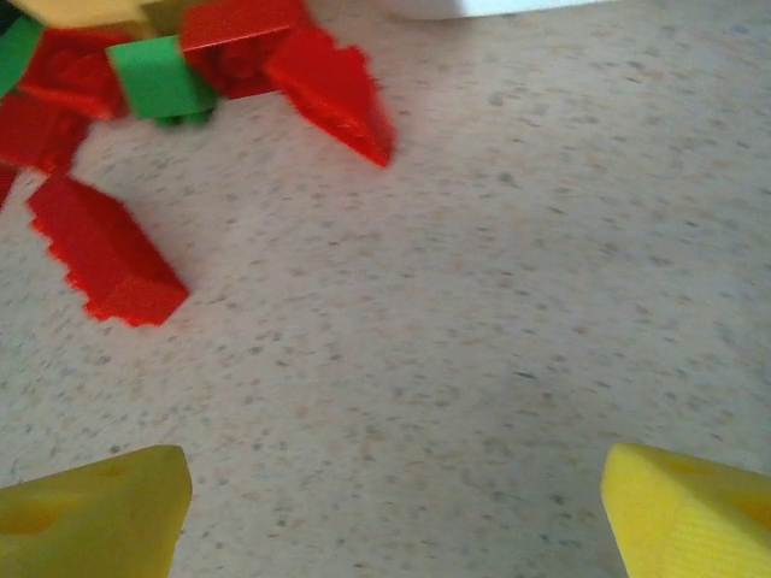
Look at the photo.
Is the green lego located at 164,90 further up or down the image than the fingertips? Up
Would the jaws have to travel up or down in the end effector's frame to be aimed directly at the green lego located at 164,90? Up
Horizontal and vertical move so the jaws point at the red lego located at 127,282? Left 9.1 cm; up 0.5 cm
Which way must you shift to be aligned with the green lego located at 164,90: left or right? Left
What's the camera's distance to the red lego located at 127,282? 16.1 cm
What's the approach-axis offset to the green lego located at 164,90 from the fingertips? 13.9 cm
